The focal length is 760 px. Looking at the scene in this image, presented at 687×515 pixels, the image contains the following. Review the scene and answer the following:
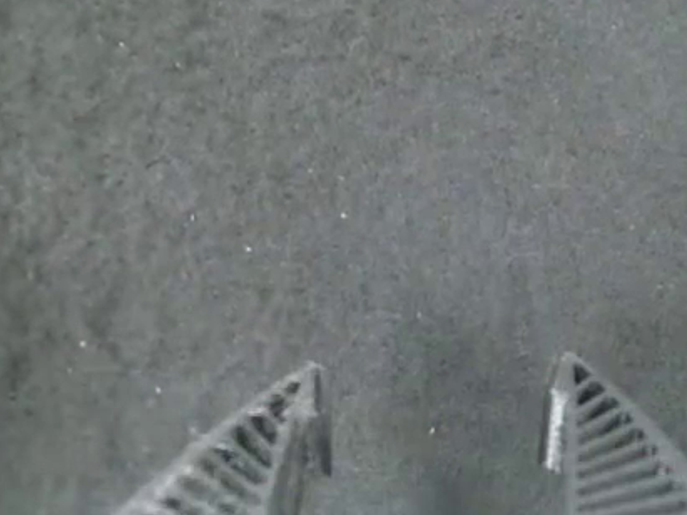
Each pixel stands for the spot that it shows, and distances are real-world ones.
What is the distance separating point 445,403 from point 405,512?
0.90 inches

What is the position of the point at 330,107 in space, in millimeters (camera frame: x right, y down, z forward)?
(-3, -33, 169)

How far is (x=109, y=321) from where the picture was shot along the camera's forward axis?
0.160m

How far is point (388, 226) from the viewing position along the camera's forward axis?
0.532 ft

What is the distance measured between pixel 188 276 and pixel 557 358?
0.258ft

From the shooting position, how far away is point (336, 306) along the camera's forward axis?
158 mm

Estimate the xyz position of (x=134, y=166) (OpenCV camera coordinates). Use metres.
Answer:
(-0.045, -0.019, 0.168)

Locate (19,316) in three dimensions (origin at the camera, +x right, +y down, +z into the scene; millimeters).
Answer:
(-66, 12, 161)

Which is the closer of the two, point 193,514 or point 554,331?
point 193,514

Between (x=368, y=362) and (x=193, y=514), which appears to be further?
(x=368, y=362)

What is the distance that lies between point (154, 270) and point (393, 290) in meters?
0.050

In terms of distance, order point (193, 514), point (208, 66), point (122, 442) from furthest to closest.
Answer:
1. point (208, 66)
2. point (122, 442)
3. point (193, 514)

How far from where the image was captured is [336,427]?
0.152 m

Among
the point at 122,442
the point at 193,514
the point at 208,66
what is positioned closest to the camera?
the point at 193,514

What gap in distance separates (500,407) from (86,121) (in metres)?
0.108

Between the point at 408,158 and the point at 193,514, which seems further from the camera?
the point at 408,158

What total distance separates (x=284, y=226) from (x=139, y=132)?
0.126 ft

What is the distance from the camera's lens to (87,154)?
169 mm

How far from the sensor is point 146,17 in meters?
0.178

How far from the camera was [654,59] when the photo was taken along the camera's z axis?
0.169 m

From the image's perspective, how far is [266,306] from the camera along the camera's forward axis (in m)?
0.159

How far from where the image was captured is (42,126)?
0.172 meters

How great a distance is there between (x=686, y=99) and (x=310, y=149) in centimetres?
8.4
